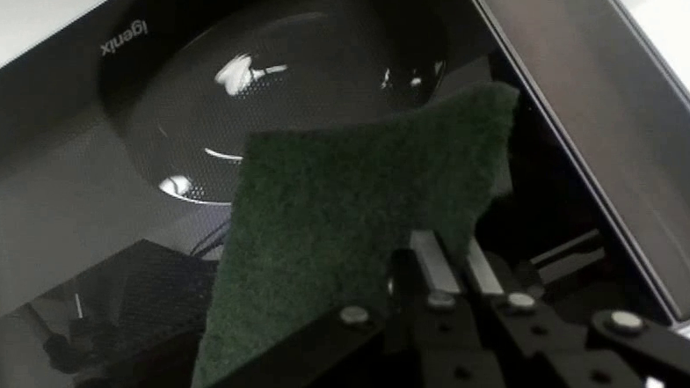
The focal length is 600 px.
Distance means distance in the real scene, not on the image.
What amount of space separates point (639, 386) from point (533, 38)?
15.8 centimetres

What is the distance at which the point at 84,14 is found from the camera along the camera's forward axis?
29.9 centimetres

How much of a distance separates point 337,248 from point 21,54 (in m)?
0.224

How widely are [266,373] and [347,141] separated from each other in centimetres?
9.4

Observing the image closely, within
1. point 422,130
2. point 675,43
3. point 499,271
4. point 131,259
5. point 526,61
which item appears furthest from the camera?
point 675,43

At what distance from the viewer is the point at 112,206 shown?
0.264 metres

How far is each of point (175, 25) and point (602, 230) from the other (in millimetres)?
205

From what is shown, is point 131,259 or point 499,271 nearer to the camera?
point 499,271

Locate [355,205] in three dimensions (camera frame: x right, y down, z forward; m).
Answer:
(0.003, 0.004, 0.181)

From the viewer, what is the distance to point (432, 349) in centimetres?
10.6

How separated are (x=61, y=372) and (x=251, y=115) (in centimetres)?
13.5

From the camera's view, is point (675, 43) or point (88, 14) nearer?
point (88, 14)

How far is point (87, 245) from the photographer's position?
261 millimetres

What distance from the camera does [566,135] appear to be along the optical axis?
0.212 m

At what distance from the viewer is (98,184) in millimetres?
270

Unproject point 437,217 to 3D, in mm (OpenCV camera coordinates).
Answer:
(25, 7, 169)

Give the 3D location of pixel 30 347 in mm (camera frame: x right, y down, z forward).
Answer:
(-137, 67, 252)

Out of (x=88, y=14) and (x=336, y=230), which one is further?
(x=88, y=14)

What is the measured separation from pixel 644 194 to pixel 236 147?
0.155m

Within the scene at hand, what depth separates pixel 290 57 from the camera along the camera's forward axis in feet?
0.859

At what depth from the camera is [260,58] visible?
0.873ft

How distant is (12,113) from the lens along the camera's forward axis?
296 mm

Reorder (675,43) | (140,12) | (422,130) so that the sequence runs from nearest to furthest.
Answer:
(422,130)
(140,12)
(675,43)
